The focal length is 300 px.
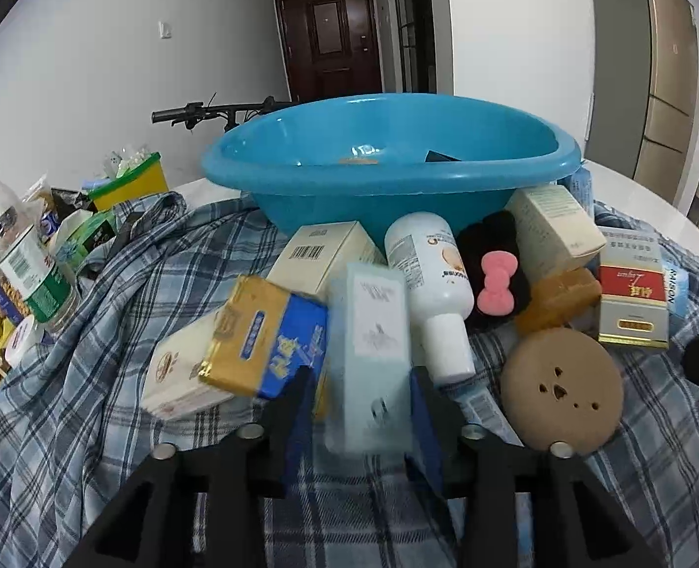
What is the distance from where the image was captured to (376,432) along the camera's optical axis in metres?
0.099

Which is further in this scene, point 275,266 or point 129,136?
point 129,136

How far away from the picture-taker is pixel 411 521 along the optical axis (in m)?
0.091

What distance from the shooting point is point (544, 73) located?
42.08 inches

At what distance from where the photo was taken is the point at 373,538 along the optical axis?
98mm

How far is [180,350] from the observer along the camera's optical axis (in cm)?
15.8

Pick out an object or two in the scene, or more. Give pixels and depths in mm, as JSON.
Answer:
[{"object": "pale blue box", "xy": [370, 351], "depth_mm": 111}]

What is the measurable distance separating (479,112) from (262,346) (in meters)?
0.362

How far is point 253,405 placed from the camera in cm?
15.7

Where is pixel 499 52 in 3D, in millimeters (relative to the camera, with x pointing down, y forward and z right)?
(-1173, 1043, 731)

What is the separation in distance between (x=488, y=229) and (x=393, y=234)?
57 mm

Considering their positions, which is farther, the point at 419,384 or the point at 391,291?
the point at 391,291

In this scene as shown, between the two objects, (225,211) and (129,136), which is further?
(129,136)

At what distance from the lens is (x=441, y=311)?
0.428 feet

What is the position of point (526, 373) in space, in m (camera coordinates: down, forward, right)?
(0.046, 0.133, 0.092)

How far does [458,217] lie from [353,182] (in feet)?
0.231

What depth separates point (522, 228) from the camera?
16.0 cm
